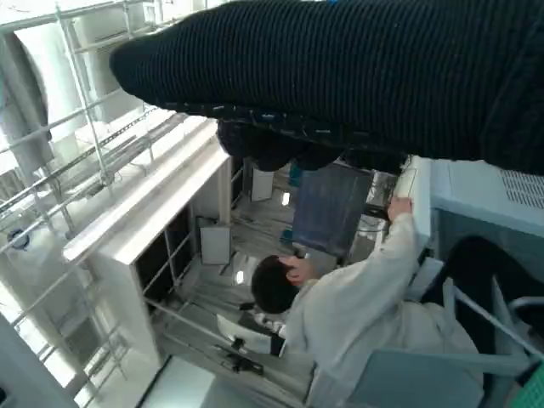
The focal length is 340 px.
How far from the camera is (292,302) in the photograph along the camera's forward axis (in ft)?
3.972

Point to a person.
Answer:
(357, 310)

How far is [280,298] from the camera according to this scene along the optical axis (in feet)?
3.987

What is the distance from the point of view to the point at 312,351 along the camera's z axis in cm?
111.1
